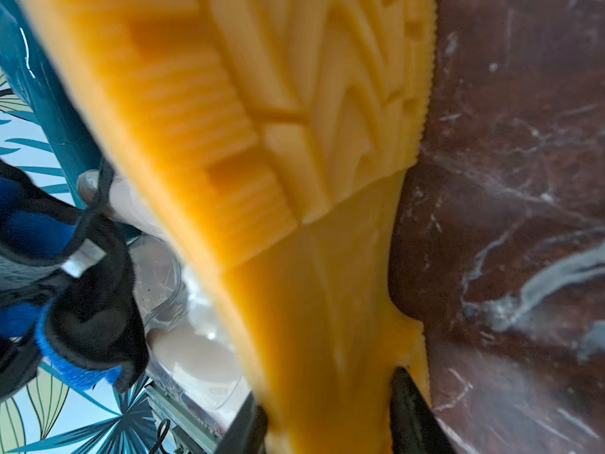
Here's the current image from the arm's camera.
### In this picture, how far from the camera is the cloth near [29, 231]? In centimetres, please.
22.7 cm

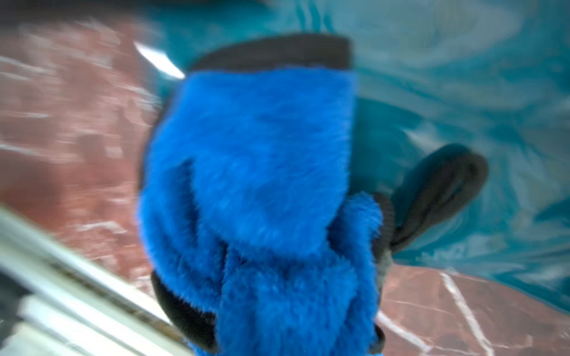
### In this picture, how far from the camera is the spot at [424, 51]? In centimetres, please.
9.3 cm

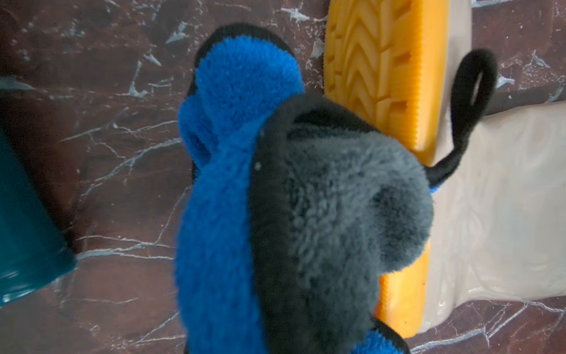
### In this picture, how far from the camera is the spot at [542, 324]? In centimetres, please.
22.0 cm

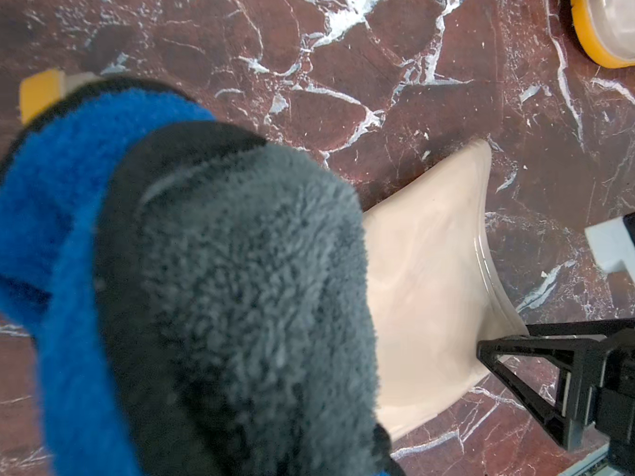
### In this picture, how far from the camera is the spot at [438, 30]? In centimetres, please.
27.5 cm

